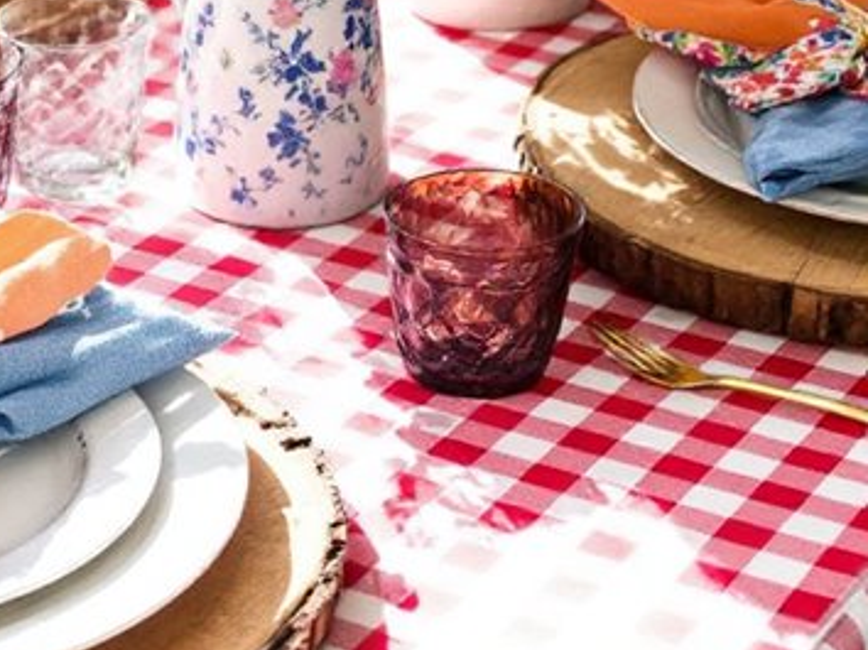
Prompt: How far does the white dinner plate at (30, 619) lie from the point of view of this shot (centimeters)? Leave out the unit.
Response: 155

Prompt: If you measured straight from the white dinner plate at (30, 619) to the white ceramic vase at (283, 52) with a ruler, what would you get (centimeters)? Leave out the unit.
Response: 40

Prompt: Depth to the surface at (15, 550), please. Use centimeters. Leave out the unit.
Response: 158

Prompt: Please report the distance between the lens and the textured glass cup at (479, 275). Use centimeters. Leave out the unit.
Response: 175

Prompt: Estimate the true distance between the blue denim napkin at (60, 369) and the textured glass cup at (479, 275). Use centimeters. Leave out the unit.
Response: 19

Prompt: Checking: how far is the white ceramic vase at (283, 52) from my camera right now (centimeters)? Leave out the unit.
Response: 188

